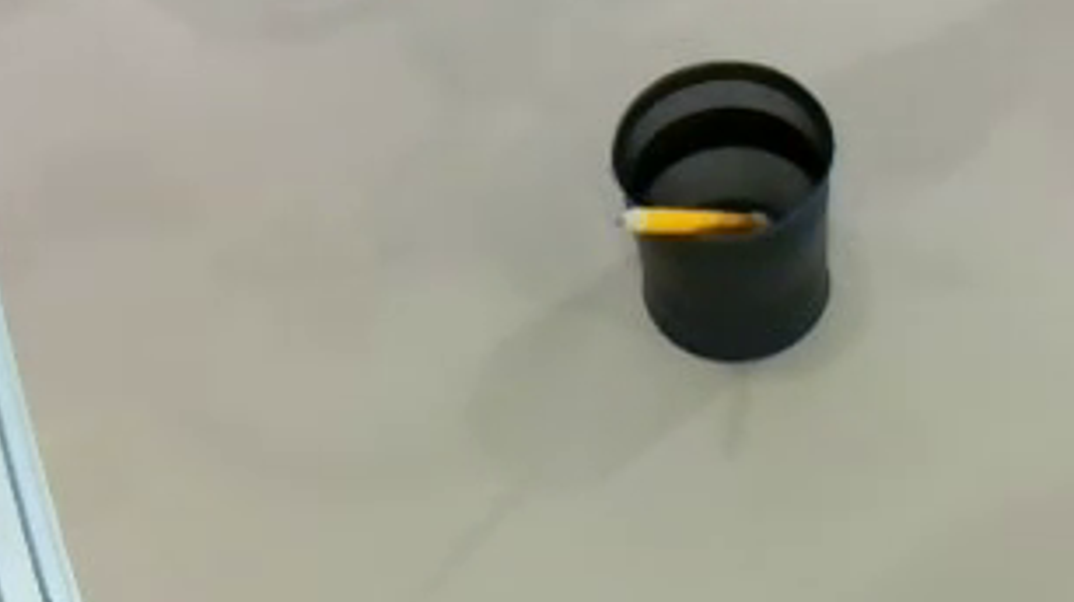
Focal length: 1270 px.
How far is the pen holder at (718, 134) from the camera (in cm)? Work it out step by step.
Physical size: about 12.1 cm
Edge pixels: (724, 64), (724, 358)
Size in the image = 358 - 64 = 294 px
Distance = focal length * physical size / size in the image = 1270 * 12.1 / 294 = 52.3 cm
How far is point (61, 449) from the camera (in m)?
0.556
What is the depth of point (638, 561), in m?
0.506
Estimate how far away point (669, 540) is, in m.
0.508
